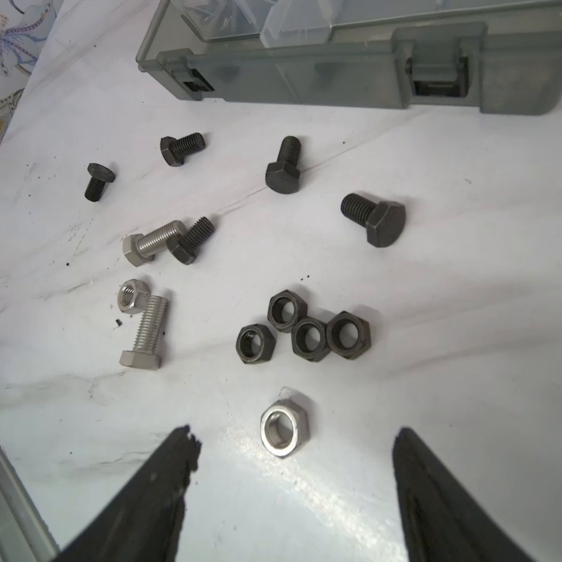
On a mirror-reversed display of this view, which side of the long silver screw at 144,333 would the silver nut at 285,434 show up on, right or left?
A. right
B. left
B
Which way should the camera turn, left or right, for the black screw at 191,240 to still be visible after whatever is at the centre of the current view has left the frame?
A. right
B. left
B
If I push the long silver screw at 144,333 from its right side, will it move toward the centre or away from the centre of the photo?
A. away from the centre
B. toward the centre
A
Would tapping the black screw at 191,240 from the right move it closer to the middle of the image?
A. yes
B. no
B
